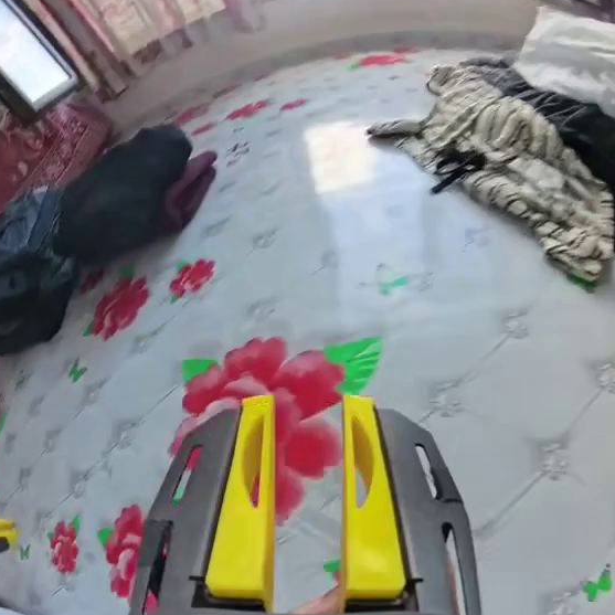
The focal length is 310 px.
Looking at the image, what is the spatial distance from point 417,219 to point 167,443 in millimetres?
532

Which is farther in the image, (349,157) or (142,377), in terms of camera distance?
(349,157)

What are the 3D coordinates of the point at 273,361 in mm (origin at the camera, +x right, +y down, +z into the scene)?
(-46, 72, 412)

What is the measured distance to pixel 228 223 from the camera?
65.3 centimetres

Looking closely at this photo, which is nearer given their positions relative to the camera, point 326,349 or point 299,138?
point 326,349

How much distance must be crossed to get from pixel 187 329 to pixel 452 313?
40.8 cm

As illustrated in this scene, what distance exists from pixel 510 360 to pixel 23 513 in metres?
0.925

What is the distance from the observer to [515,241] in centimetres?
44.5

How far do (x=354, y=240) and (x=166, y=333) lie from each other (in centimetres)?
35.7

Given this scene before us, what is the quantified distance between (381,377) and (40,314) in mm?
886

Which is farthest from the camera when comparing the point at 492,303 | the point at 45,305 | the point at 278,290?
the point at 45,305

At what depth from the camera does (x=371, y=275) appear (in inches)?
18.13

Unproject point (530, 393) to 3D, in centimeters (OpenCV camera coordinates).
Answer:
(26.6, 8.1, 30.3)

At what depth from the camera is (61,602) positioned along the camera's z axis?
0.815ft

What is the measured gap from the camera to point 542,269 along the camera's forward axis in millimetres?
402

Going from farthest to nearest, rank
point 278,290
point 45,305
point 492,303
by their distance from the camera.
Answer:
point 45,305 > point 278,290 > point 492,303

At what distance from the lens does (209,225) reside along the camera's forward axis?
0.673 m

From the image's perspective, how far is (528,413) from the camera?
0.290m

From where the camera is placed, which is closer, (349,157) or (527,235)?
(527,235)

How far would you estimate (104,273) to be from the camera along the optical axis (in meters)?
0.730

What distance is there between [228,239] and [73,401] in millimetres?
457

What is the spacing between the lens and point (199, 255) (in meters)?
0.616

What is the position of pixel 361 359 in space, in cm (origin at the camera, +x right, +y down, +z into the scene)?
(6.8, 6.3, 38.1)
